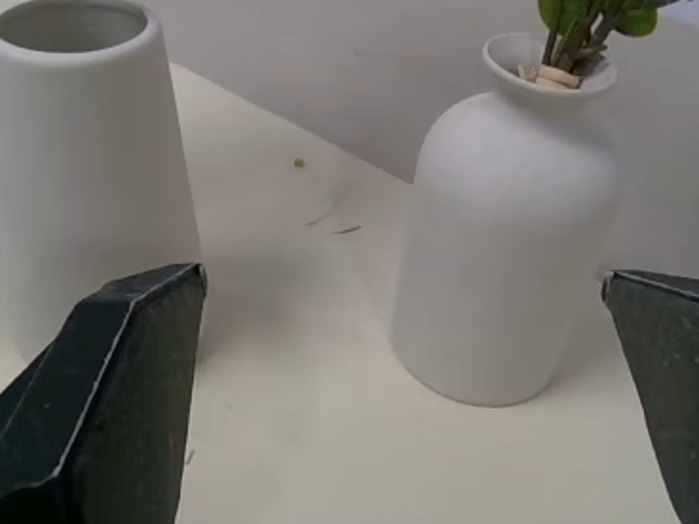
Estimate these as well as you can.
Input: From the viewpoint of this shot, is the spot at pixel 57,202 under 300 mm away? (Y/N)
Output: Y
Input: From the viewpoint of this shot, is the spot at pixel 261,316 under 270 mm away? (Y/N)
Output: N
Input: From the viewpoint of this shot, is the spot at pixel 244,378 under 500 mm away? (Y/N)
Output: Y
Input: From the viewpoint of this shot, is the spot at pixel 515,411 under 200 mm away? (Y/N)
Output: N
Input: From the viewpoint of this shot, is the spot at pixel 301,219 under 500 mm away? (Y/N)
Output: Y
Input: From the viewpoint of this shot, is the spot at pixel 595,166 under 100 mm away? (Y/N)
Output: N
